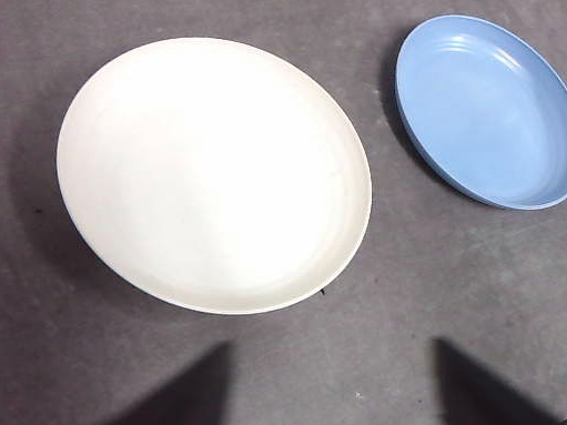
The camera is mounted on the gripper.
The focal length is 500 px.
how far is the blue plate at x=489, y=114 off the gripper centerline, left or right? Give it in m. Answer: right 0.145 m
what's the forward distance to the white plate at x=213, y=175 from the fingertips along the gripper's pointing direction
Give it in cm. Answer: 23.2 cm
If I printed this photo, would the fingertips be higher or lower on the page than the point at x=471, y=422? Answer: higher
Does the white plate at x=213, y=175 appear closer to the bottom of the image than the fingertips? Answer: no
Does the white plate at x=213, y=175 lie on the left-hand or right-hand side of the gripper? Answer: left
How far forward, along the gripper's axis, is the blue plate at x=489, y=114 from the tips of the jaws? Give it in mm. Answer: 379 mm
